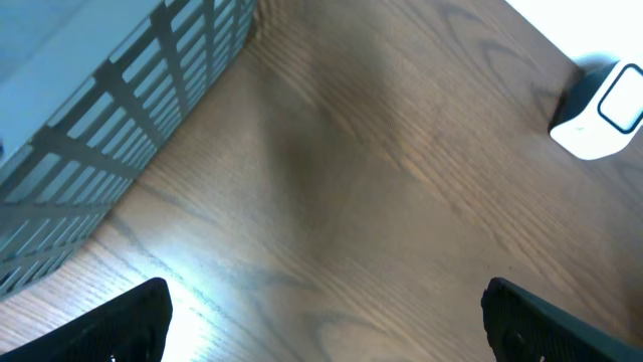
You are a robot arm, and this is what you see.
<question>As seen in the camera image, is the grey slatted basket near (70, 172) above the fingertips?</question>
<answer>yes</answer>
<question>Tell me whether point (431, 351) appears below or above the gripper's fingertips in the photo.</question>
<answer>below</answer>
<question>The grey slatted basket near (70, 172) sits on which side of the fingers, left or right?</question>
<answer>left</answer>
